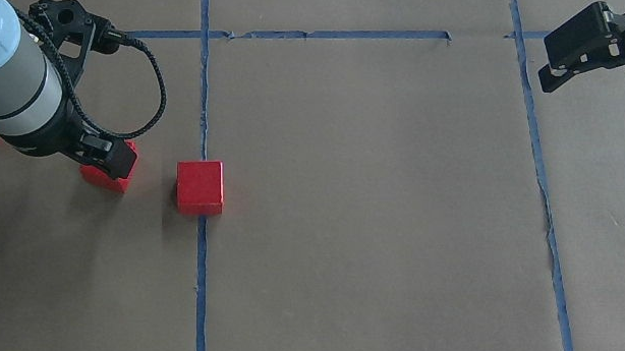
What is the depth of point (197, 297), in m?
0.783
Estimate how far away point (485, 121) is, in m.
0.858
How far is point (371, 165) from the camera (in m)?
0.837
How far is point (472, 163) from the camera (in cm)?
84.4
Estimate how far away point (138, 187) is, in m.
0.825
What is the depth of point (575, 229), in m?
0.815
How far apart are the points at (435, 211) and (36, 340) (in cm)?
46.8
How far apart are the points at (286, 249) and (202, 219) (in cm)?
10.2
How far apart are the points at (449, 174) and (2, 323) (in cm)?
53.2
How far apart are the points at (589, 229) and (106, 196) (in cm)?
55.6
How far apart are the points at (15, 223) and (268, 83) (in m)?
0.340
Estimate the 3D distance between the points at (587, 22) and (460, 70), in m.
0.355
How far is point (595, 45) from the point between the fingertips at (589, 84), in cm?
10.1
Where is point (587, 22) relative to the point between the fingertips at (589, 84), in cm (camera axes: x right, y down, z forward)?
-4.9, -4.2, -9.2
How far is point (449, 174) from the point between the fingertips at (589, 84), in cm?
23.8
